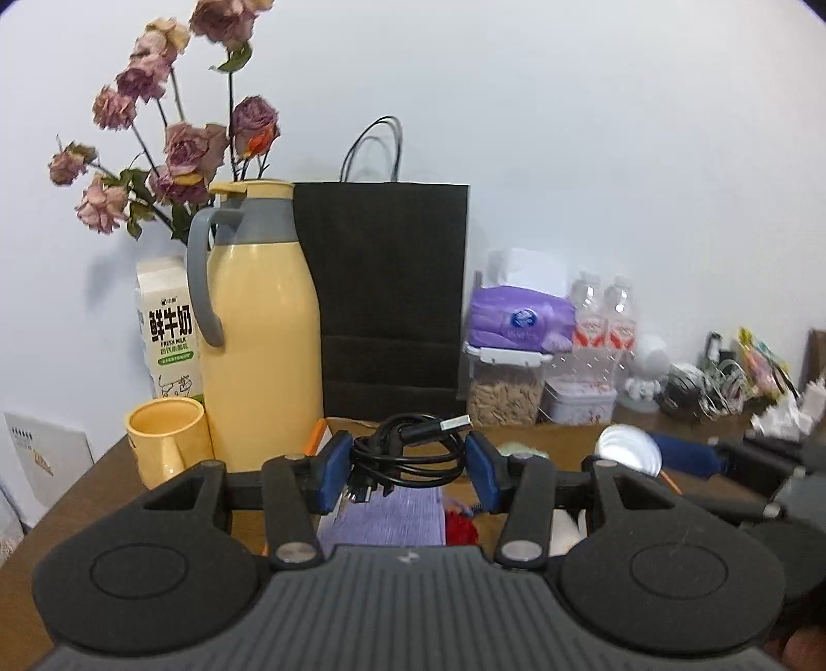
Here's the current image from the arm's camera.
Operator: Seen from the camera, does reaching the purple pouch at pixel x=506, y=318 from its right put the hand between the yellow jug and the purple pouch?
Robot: No.
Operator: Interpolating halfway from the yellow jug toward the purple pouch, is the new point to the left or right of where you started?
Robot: Right.
